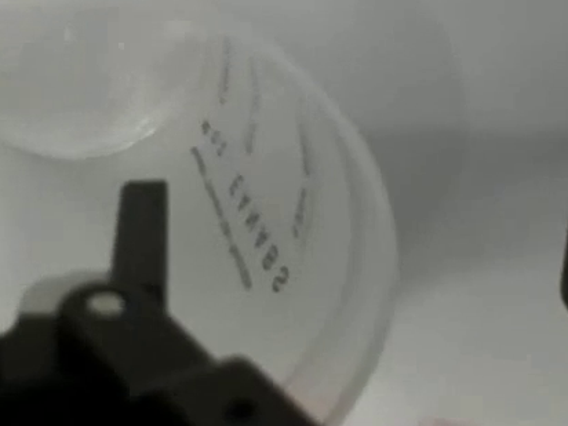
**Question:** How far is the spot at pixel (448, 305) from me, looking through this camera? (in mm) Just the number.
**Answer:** 304

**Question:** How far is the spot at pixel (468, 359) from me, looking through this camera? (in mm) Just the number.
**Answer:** 315

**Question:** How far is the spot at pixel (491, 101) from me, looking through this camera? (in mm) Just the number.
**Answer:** 272

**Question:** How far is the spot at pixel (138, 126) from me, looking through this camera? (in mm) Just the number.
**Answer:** 257

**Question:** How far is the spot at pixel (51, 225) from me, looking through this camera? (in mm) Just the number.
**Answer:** 261

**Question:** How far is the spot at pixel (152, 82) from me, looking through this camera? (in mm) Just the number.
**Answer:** 253

